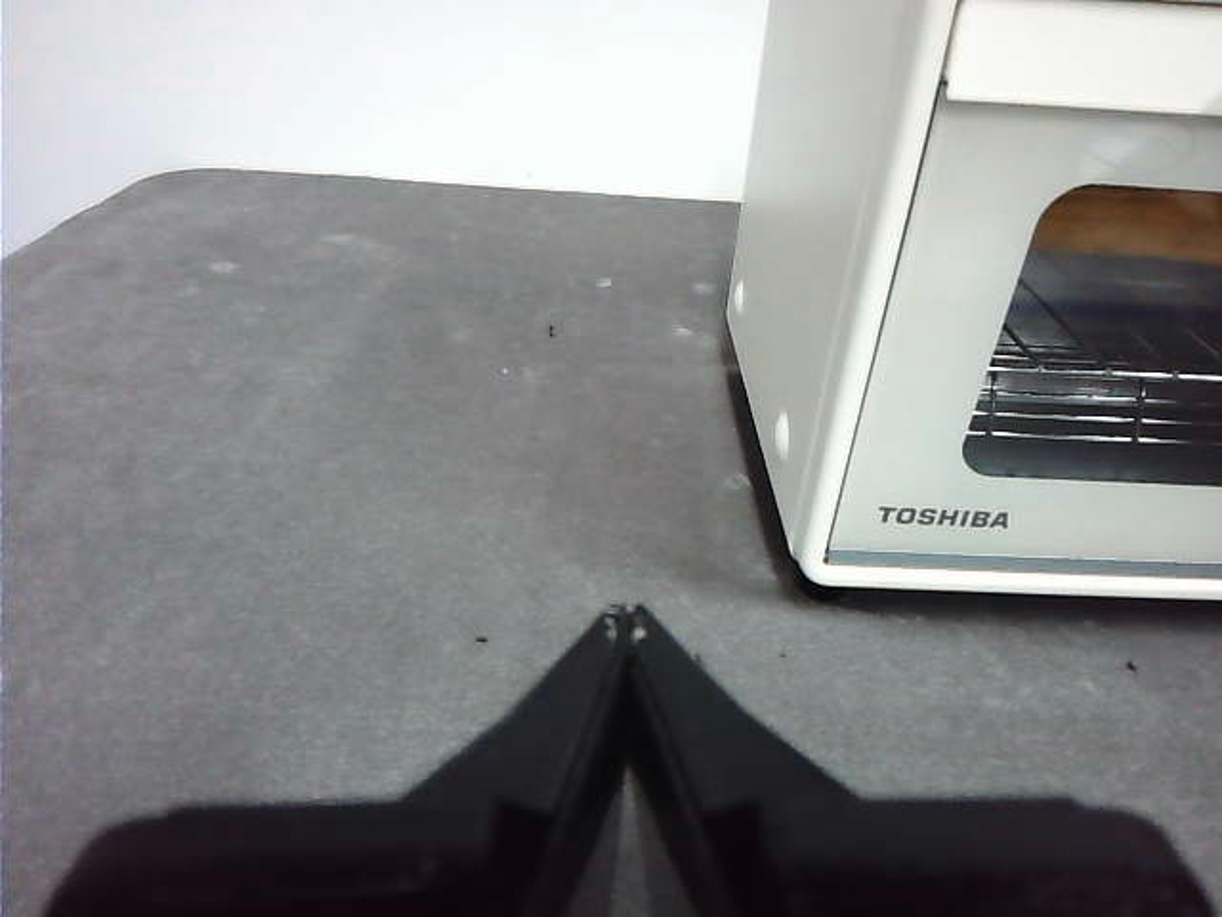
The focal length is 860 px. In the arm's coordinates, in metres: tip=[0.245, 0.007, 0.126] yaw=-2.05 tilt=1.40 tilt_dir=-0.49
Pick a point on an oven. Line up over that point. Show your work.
Oven: at (993, 308)
Where the gripper would land: below the picture
Offset right in the picture ≈ 0.096 m
Offset up in the picture ≈ 0.126 m
Picture right, in the arm's axes = (cos(yaw), sin(yaw)) = (cos(-2.05), sin(-2.05)) = (-0.461, -0.887)
Picture up, in the arm's axes = (-sin(yaw), cos(yaw)) = (0.887, -0.461)
Move = offset right · picture right + offset up · picture up = 0.096 · (-0.461, -0.887) + 0.126 · (0.887, -0.461) = (0.068, -0.143) m
Target = tip + move = (0.245, 0.007) + (0.068, -0.143) = (0.313, -0.136) m
Distance to move = √(0.068² + (-0.143)²) = 0.158 m
Lined up to begin with (within 0.02 m)? 0.158 ≥ 0.02, so no
